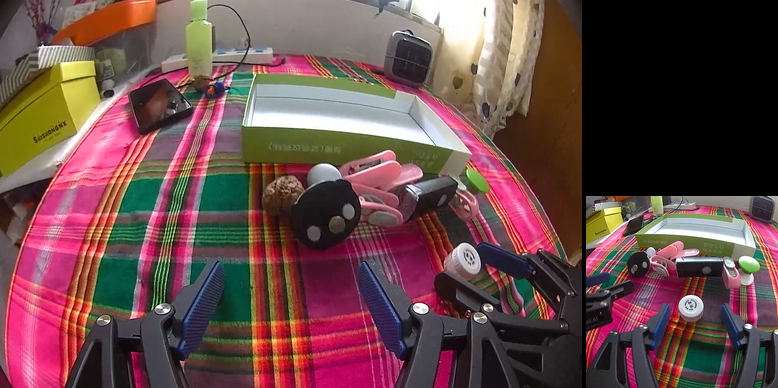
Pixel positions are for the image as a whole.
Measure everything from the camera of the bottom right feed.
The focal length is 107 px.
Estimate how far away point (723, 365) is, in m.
0.080
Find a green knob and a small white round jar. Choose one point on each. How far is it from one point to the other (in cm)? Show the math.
Green knob: at (748, 264), depth ≈ 13.2 cm
Small white round jar: at (690, 310), depth ≈ 10.6 cm
Offset across the image ≈ 9.3 cm
Depth offset = 13.2 - 10.6 = 2.6 cm
Straight-line distance = √(offset across the image² + depth offset²) = √(9.3² + 2.6²) = 9.7 cm
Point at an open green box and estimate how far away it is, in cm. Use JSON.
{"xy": [700, 231], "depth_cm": 25.3}
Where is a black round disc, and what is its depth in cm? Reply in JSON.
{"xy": [637, 266], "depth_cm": 15.3}
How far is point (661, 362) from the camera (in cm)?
8.4
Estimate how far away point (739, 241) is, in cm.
22.3
